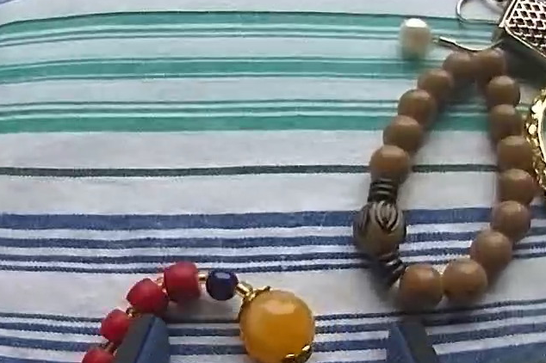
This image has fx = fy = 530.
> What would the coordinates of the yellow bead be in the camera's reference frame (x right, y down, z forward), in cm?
0.1, 2.7, 11.3
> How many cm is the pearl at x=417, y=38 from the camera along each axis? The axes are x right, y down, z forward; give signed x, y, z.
4.5, -5.0, 16.0
